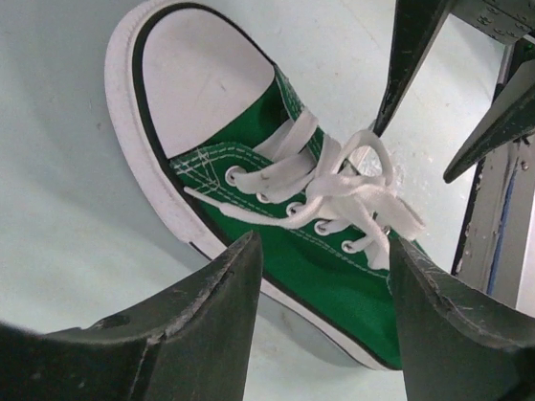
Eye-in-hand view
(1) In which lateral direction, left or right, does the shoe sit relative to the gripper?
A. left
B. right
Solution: A. left
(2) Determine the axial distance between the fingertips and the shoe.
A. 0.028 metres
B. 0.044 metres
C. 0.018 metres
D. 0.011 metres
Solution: B. 0.044 metres
